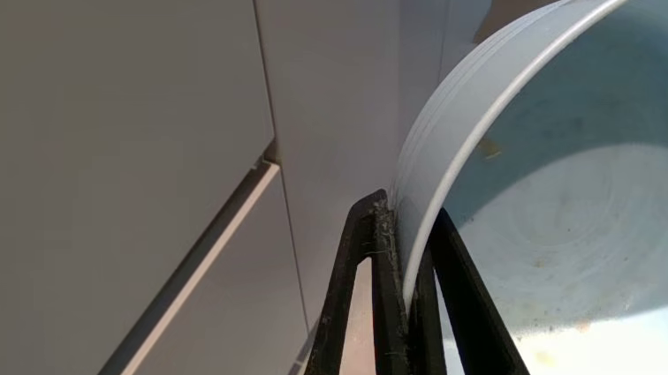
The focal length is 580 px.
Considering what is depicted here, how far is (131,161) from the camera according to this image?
0.314m

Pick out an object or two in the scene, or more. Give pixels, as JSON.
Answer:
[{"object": "dish", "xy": [647, 206]}]

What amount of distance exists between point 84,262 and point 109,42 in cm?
11.3

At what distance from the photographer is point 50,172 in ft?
0.874

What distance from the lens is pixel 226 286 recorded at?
45.5cm

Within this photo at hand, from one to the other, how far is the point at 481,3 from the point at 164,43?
848mm

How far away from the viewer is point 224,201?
1.374 feet

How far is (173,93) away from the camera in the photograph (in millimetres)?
332

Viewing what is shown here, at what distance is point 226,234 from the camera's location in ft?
1.423

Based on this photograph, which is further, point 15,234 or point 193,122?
point 193,122

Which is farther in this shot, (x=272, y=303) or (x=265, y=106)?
(x=272, y=303)

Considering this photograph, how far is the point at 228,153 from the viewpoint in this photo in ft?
1.329

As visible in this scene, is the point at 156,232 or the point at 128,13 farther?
the point at 156,232

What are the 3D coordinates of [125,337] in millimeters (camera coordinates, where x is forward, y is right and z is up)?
(345, -128, -93)

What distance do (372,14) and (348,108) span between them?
96 mm

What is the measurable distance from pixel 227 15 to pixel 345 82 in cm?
22.8

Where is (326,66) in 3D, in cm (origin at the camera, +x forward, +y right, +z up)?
(52.3, -0.6, 10.7)

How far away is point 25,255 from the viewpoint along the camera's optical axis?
10.36 inches
